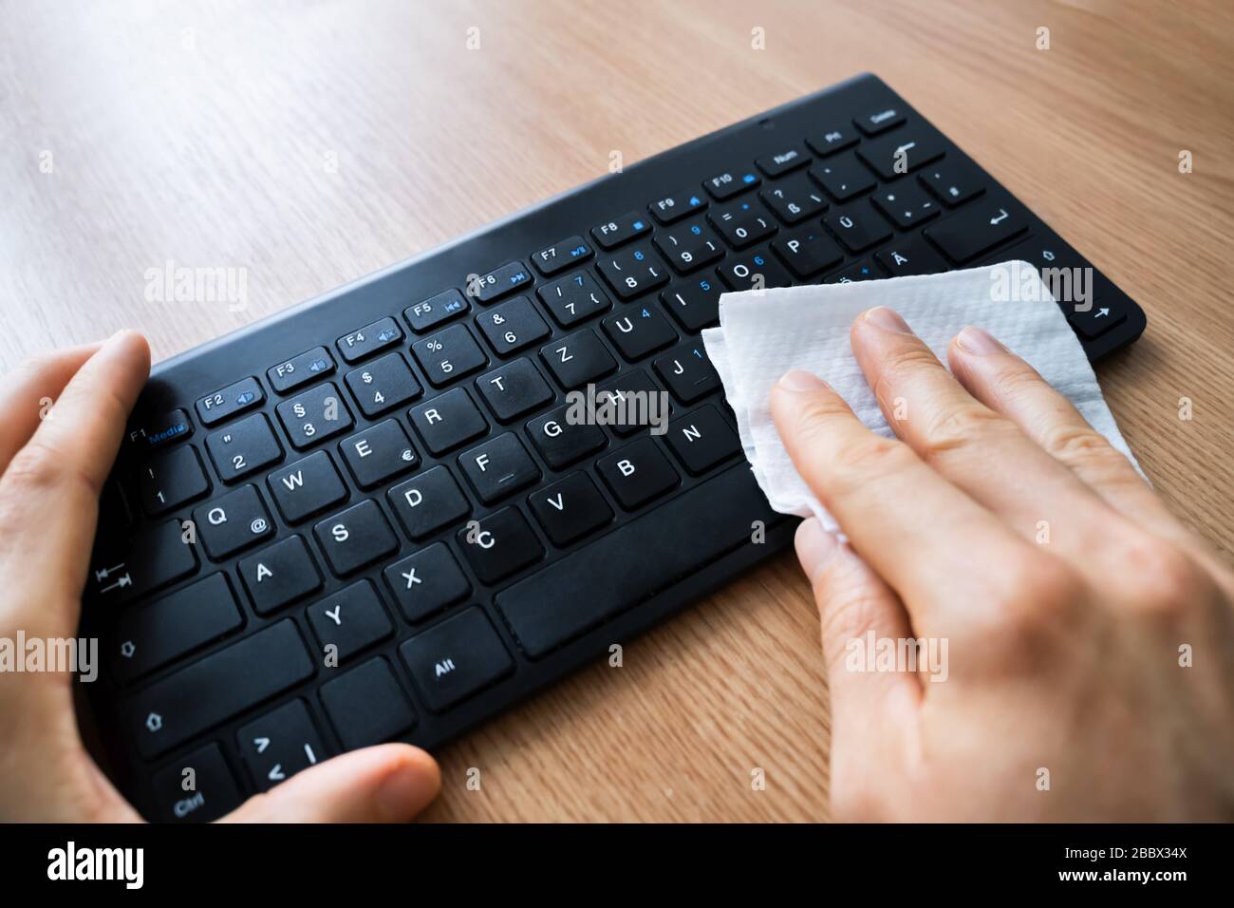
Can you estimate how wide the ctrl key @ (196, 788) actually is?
1.7 centimeters
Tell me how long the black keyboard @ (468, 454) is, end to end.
24.6 centimeters
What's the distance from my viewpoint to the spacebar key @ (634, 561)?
26.3 centimeters
